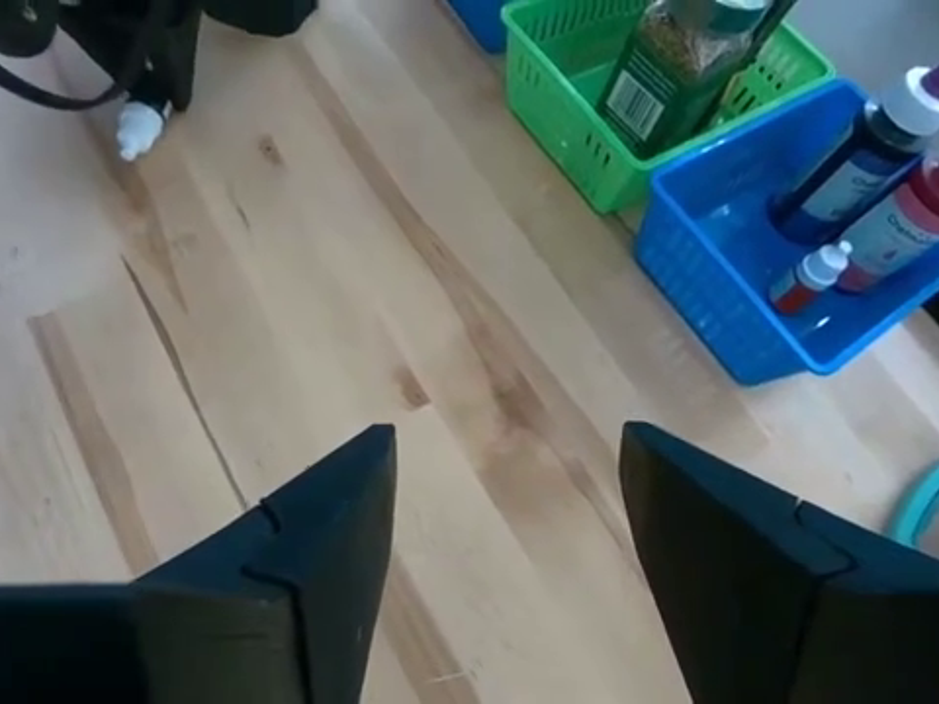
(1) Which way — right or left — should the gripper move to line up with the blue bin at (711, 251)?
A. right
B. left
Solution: A
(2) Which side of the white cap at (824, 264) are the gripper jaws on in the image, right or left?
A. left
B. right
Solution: A
